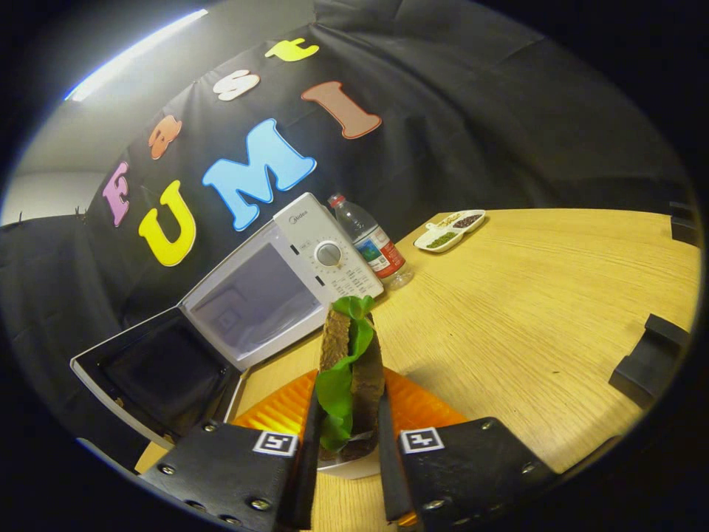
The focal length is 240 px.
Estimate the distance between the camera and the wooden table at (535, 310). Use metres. 0.175 metres.
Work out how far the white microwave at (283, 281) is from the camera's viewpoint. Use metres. 0.445 metres.
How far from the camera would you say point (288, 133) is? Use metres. 0.632 metres.
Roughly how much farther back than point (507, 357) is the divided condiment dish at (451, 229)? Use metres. 0.325 metres.
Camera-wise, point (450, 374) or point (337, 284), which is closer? Point (450, 374).
